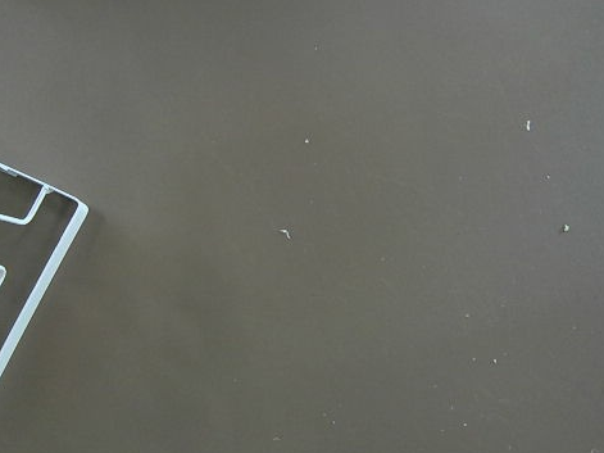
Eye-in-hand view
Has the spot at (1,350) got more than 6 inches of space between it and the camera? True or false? True.
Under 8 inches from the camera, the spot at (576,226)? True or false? False.
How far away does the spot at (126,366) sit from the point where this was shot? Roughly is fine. 14 inches.
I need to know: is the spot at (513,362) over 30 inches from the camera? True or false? False.
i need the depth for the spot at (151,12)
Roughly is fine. 16 inches.
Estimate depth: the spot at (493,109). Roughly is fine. 16 inches.
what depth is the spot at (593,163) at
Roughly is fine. 16 inches.
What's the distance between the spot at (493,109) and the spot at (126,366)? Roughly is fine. 11 inches.
